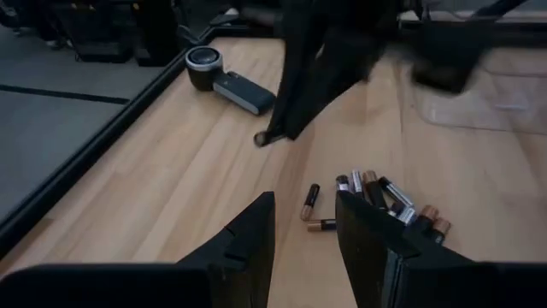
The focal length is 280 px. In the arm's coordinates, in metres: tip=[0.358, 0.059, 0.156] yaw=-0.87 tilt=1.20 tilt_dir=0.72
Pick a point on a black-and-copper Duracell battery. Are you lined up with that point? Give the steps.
Black-and-copper Duracell battery: pixel (314, 188)
Going straight down, the gripper lands: below the picture
Offset right in the picture ≈ 0.024 m
Offset up in the picture ≈ 0.132 m
Picture right, in the arm's axes = (cos(yaw), sin(yaw)) = (cos(-0.87), sin(-0.87)) = (0.645, -0.764)
Picture up, in the arm's axes = (-sin(yaw), cos(yaw)) = (0.764, 0.645)
Move = offset right × picture right + offset up × picture up = 0.024 × (0.645, -0.764) + 0.132 × (0.764, 0.645) = (0.116, 0.067) m
Goal = tip + move = (0.358, 0.059) + (0.116, 0.067) = (0.474, 0.126) m
Distance to move = √(0.116² + 0.067²) = 0.134 m
Lined up (within 0.02 m)? 0.134 ≥ 0.02, so no
